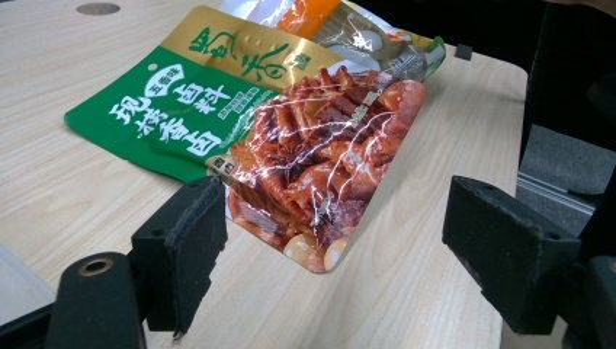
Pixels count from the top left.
| measured depth of pixel (79, 256) | 0.17 meters |
| pixel (311, 213) camera range | 0.19 meters |
| sensor-to-pixel (144, 101) distance | 0.25 meters |
| pixel (209, 157) depth value | 0.21 meters |
| pixel (372, 310) depth value | 0.16 meters |
| pixel (311, 213) ↔ pixel (201, 50) distance | 0.18 meters |
| depth to pixel (201, 50) | 0.28 meters |
| measured depth of pixel (599, 220) | 0.36 meters |
